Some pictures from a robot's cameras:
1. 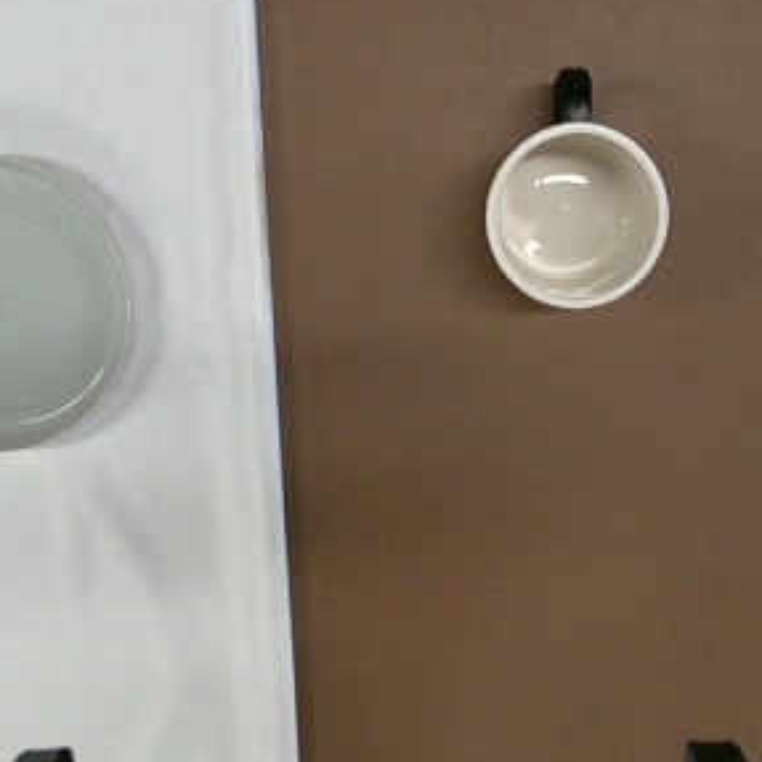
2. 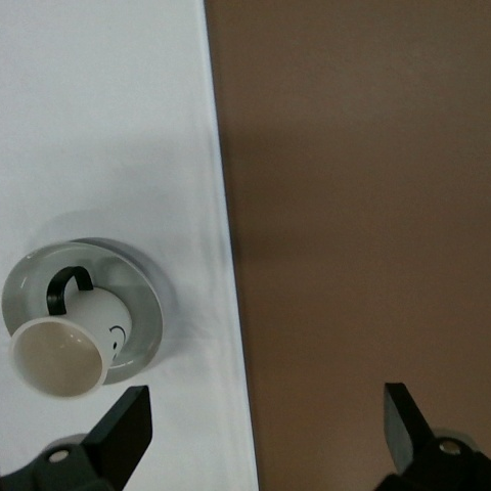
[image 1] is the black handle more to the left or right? right
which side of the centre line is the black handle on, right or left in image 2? left
